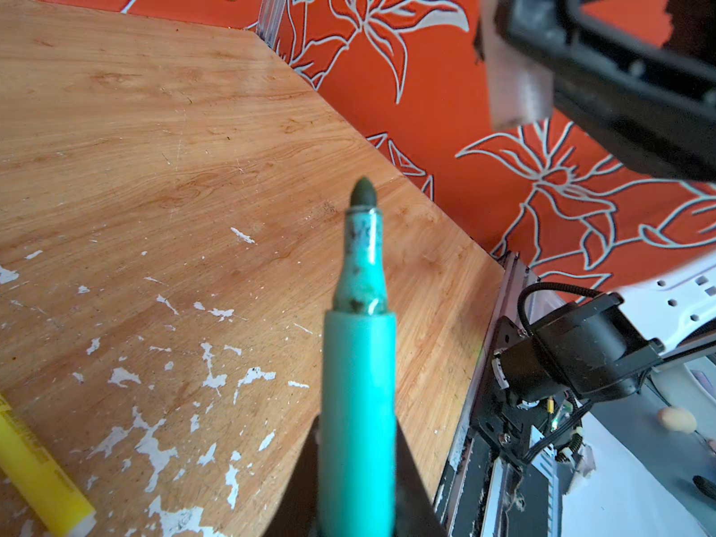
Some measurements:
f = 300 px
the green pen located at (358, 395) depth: 5.5 centimetres
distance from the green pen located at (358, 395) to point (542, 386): 37.7 centimetres
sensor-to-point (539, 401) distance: 39.5 centimetres
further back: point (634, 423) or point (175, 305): Point (634, 423)
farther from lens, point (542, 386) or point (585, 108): Point (542, 386)
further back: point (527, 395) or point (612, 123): Point (527, 395)
